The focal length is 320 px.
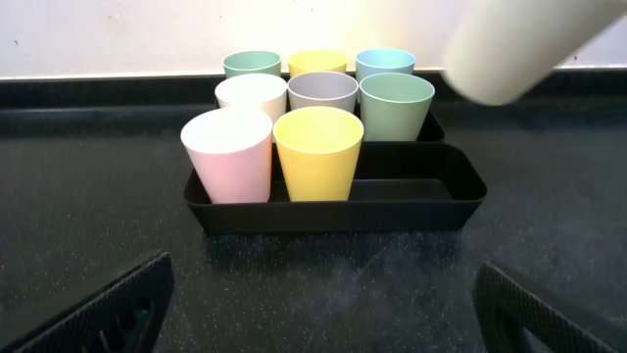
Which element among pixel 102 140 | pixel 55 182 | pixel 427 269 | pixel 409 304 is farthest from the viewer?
pixel 102 140

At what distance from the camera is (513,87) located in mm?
212

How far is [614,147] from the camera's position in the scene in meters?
0.393

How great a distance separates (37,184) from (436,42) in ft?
1.776

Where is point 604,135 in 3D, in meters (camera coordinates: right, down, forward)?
(0.391, -0.054, 0.412)

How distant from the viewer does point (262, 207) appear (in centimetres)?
26.6

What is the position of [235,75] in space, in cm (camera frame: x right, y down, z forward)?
(-8.4, -12.2, 37.7)

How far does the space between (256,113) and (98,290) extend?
229mm

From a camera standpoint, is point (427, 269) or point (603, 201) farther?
point (603, 201)

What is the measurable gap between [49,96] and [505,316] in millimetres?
627

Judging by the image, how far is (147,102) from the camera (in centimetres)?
49.4

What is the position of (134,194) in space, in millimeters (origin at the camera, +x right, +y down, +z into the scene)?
(-188, 19, 345)

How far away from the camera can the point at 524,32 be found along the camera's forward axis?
0.179m

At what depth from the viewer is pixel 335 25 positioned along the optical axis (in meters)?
0.439

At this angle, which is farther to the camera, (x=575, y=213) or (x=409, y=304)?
(x=575, y=213)

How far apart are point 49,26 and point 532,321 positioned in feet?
1.995

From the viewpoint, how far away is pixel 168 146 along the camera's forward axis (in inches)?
16.44

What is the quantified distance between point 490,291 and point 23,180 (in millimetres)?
476

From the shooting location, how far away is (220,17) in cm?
43.5

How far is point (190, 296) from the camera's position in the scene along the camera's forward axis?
24.8 cm

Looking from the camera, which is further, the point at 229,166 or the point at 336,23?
the point at 336,23

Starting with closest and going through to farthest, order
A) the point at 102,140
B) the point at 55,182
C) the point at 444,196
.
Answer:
1. the point at 444,196
2. the point at 55,182
3. the point at 102,140

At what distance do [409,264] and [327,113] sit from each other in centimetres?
14.9
